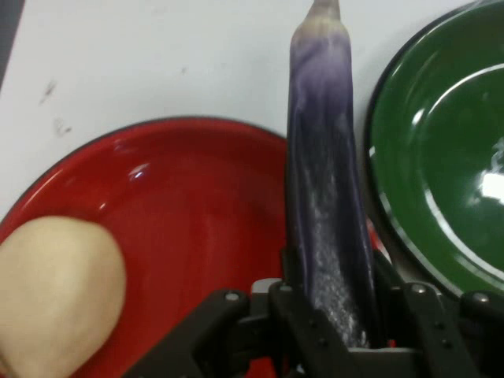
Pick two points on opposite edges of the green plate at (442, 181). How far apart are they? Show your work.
True size ≈ 14.9 cm
Opposite edges: (435, 24), (435, 279)
Size in pixels = 279 − 24 = 255 px
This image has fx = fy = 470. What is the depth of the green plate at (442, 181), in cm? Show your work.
Distance from the camera = focal length × true size ÷ size in pixels = 470 × 14.9 ÷ 255 = 27.5 cm
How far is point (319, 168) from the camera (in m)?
0.175
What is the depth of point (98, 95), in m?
0.348
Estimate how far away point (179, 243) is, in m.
0.301
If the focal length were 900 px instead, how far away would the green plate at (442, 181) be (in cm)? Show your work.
Distance from the camera = focal length × true size ÷ size in pixels = 900 × 14.9 ÷ 255 = 52.6 cm
